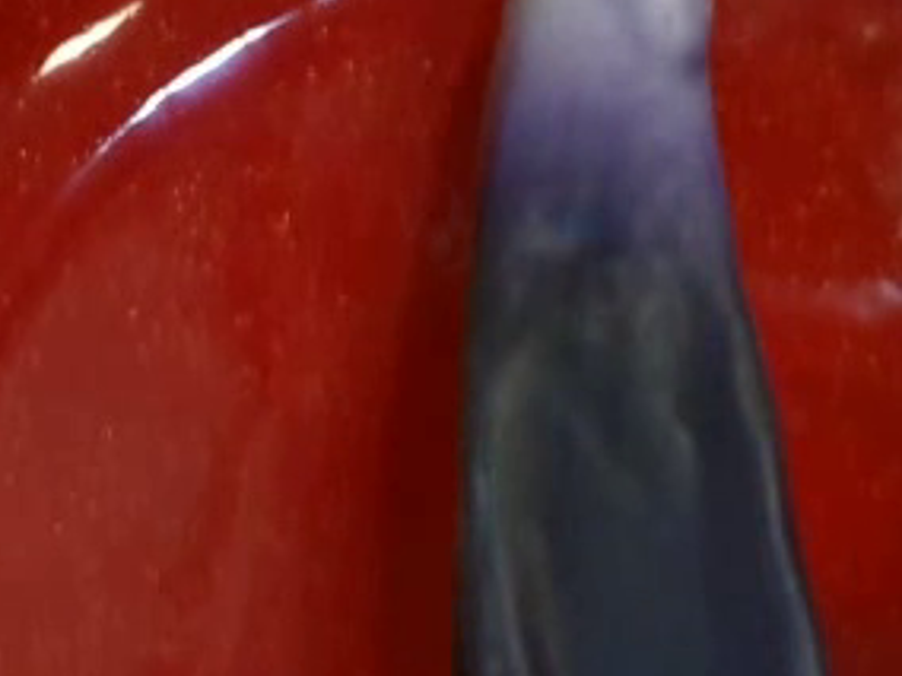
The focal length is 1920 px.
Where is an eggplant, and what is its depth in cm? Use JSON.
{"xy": [639, 652], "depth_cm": 17.4}
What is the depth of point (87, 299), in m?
0.242
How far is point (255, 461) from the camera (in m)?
0.237
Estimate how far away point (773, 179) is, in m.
0.242
